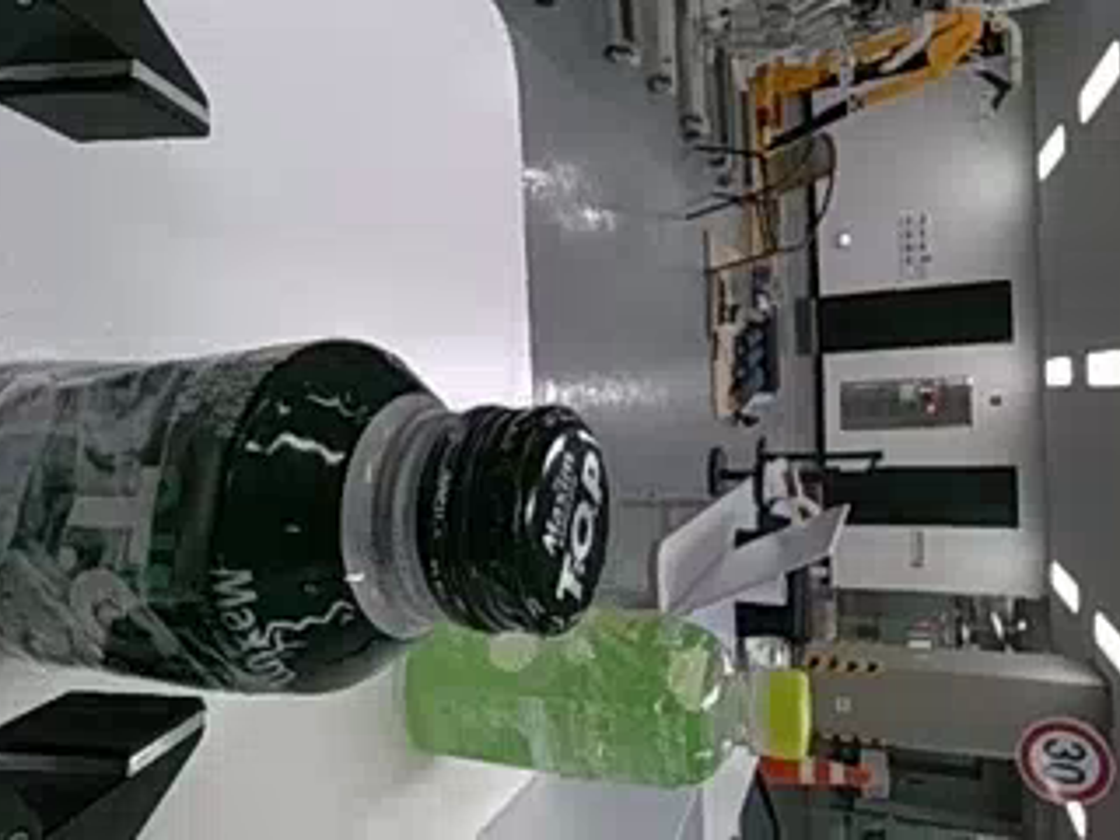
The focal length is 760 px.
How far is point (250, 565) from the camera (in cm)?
11.4
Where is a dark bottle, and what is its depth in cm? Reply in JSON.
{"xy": [225, 519], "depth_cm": 11.4}
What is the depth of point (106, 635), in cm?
12.8
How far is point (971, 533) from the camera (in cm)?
774.1
